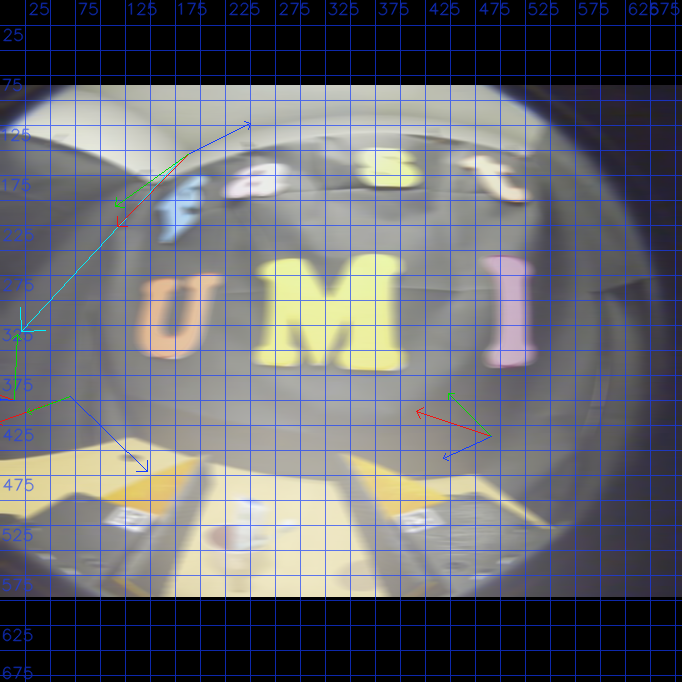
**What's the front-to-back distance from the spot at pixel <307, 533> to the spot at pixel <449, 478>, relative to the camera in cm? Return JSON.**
{"result_cm": 25.4}

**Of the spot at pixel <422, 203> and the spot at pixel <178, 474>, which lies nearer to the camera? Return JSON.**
{"result": "spot at pixel <178, 474>"}

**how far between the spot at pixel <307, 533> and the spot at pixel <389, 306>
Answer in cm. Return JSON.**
{"result_cm": 58.4}

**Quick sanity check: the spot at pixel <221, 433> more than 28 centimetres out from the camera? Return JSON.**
{"result": true}

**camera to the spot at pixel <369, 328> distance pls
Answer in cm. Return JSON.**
{"result_cm": 60.7}

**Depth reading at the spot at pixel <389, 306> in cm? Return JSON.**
{"result_cm": 60.5}

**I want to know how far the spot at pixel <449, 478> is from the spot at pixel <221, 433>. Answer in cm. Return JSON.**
{"result_cm": 68.2}

